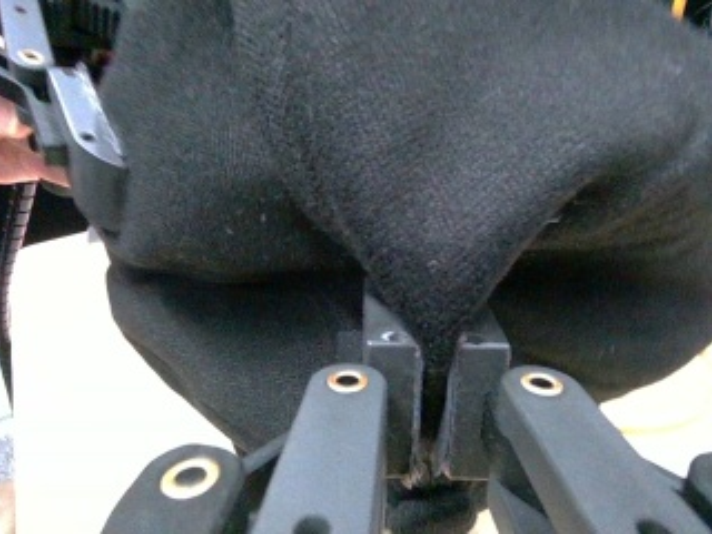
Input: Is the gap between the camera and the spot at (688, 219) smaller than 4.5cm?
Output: no
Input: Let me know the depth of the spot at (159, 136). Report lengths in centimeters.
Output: The camera is 11.2cm from the spot at (159, 136).
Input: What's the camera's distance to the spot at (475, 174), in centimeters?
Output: 7.7cm, roughly.
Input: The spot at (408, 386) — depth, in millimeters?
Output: That's 79mm.
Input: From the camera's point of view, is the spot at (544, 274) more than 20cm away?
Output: no
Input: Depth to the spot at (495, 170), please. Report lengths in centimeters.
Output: I'd say 7.7cm.
